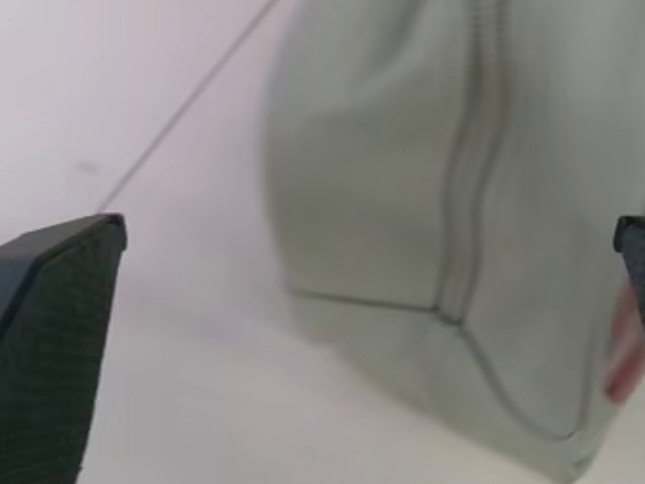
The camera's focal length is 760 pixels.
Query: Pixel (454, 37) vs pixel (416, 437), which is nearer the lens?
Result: Pixel (454, 37).
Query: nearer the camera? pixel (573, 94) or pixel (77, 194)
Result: Pixel (573, 94).
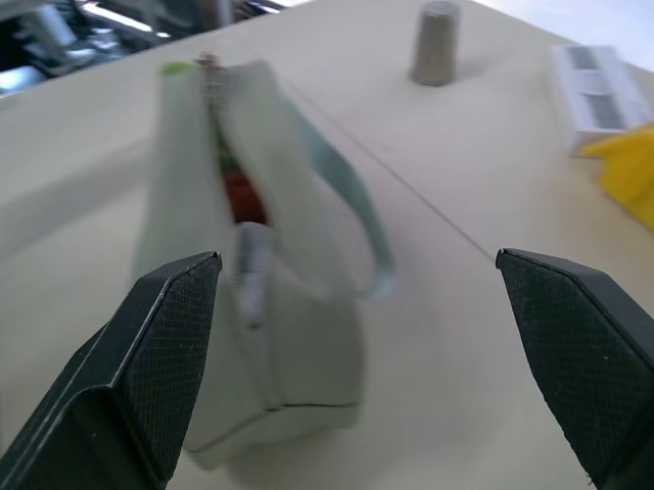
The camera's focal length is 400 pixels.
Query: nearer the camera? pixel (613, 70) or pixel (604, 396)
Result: Pixel (604, 396).
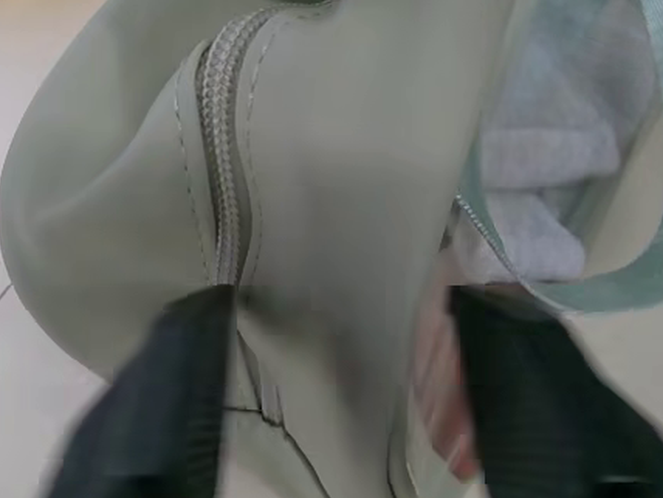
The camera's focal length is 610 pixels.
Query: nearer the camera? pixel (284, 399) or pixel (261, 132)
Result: Pixel (261, 132).
